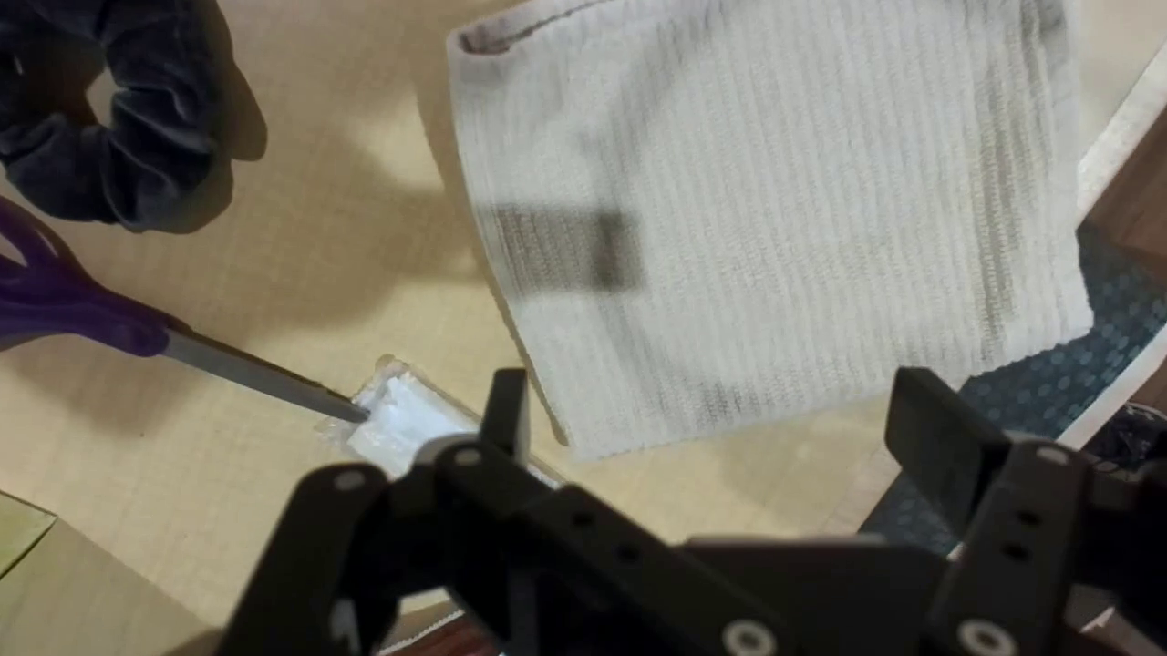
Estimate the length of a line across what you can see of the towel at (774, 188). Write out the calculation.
Real size ~ 22.4 cm
Opposite edges: (483, 244), (1074, 132)
Apparent size = sqrt((1074 - 483)**2 + (244 - 132)**2) = 602 px
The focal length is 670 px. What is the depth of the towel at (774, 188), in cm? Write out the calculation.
Depth = focal length * real size / apparent size = 670 * 22.4 / 602 = 24.9 cm
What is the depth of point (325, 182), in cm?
26.2
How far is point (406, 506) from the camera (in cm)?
11.0
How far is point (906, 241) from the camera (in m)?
0.267
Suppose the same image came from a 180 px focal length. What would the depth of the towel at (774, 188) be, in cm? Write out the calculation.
Depth = focal length * real size / apparent size = 180 * 22.4 / 602 = 6.7 cm
